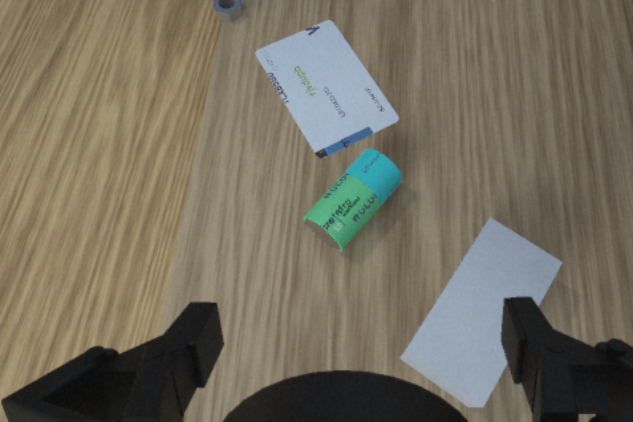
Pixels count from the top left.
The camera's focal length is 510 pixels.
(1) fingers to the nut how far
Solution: 25.3 centimeters.
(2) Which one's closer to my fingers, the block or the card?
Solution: The block.
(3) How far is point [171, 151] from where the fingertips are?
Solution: 18.5 centimeters.
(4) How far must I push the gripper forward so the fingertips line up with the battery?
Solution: 10.5 centimeters.
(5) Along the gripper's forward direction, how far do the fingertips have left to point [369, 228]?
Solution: 11.9 centimeters.
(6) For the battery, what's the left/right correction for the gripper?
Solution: Left: 0.9 centimeters.
